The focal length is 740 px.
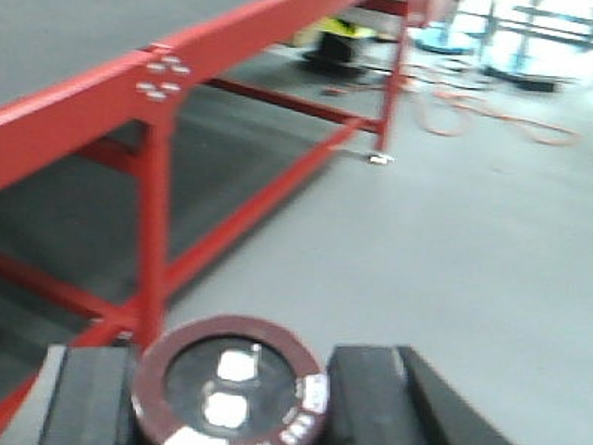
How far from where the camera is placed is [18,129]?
845mm

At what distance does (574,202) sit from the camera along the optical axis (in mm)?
2765

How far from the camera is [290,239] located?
2.261 m

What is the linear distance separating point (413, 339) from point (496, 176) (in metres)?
1.138

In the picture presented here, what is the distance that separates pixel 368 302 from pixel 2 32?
132.1cm

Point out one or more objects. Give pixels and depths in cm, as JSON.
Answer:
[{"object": "cylindrical capacitor", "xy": [230, 411], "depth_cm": 10.5}]

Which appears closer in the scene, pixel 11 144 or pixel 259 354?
pixel 259 354

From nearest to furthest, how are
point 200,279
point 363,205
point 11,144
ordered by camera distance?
point 11,144
point 200,279
point 363,205

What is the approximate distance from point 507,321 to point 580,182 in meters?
1.098

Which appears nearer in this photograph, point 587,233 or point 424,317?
point 424,317

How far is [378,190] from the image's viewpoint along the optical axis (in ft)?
8.667

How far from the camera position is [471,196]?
8.843 ft

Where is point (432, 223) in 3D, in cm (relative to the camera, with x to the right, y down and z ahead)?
(44.2, 0.2, 248.6)

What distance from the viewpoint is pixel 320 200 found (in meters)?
2.514

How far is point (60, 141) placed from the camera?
893 millimetres

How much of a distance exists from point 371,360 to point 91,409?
0.042m

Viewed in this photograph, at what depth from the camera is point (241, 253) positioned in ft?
7.056

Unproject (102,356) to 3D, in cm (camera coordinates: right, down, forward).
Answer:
(-3.0, 2.1, 11.2)
